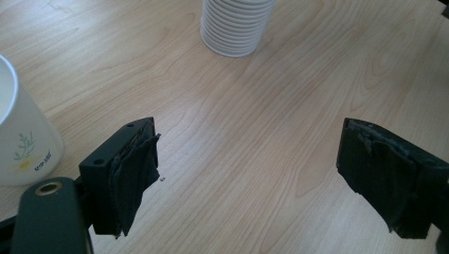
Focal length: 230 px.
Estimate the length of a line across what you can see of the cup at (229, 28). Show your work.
Actual span: about 7.2 cm
Opposite edges: (200, 28), (265, 28)
Apparent span = 265 - 200 = 65 px
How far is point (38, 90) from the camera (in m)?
0.207
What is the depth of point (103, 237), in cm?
16.7
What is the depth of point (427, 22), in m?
0.376
